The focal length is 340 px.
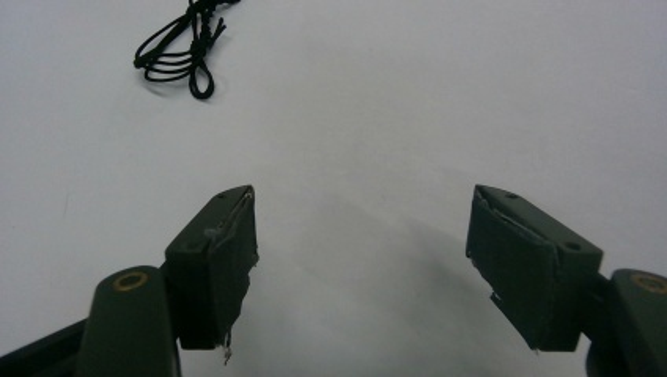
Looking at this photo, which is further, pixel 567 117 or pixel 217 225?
pixel 567 117

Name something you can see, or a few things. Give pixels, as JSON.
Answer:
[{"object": "cord", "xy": [183, 47]}]

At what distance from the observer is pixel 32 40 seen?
0.566 ft

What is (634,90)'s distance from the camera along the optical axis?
0.476ft

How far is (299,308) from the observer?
0.120m

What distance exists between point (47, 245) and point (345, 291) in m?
0.117

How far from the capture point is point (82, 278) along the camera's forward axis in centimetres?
12.7

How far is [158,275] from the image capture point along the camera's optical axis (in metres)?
0.066

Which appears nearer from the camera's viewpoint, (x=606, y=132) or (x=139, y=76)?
(x=606, y=132)

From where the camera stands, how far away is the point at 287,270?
124 millimetres

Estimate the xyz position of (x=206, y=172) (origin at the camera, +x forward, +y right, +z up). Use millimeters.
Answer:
(140, -52, 7)

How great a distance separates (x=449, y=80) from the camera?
150 millimetres

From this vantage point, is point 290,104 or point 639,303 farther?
point 290,104

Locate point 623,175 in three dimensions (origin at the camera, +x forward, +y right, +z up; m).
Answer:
(0.132, 0.113, 0.005)

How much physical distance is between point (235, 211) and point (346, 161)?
0.215 feet

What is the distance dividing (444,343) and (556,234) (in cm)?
6.3

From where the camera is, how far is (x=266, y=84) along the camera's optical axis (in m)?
0.155

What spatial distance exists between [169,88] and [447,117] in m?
0.125
